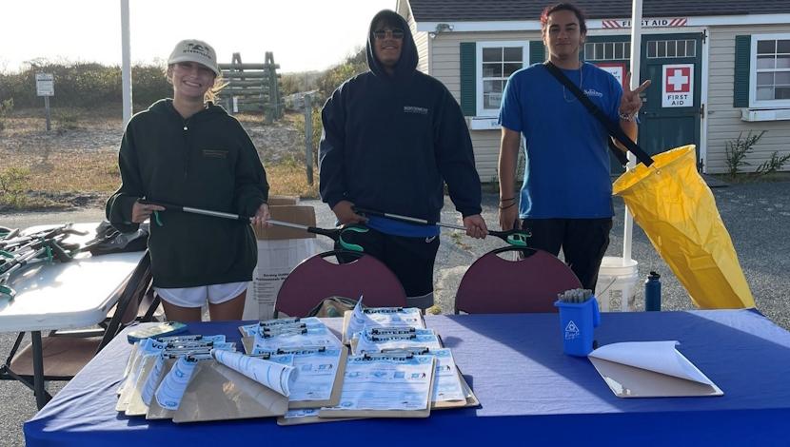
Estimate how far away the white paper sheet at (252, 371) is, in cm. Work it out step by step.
Opposite edges: (210, 351), (295, 380)
Physical span ≈ 21.5 cm
Span in pixels = √((295 - 210)² + (380 - 351)²) = 90 px
Focal length ≈ 740 px
Distance from the camera = focal length · physical span / span in pixels = 740 · 21.5 / 90 = 176.8 cm
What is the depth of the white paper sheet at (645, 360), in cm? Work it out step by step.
Opposite edges: (588, 354), (712, 383)
Physical span ≈ 33.0 cm
Span in pixels = √((712 - 588)² + (383 - 354)²) = 127 px
Distance from the camera = focal length · physical span / span in pixels = 740 · 33.0 / 127 = 192.3 cm
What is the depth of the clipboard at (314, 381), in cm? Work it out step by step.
Opposite edges: (317, 352), (317, 408)
Physical span ≈ 13.0 cm
Span in pixels = 408 - 352 = 56 px
Distance from the camera = focal length · physical span / span in pixels = 740 · 13.0 / 56 = 171.8 cm
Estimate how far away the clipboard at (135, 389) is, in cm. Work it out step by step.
Opposite edges: (143, 356), (133, 415)
Physical span ≈ 14.9 cm
Span in pixels = √((143 - 133)² + (415 - 356)²) = 60 px
Distance from the camera = focal length · physical span / span in pixels = 740 · 14.9 / 60 = 183.8 cm
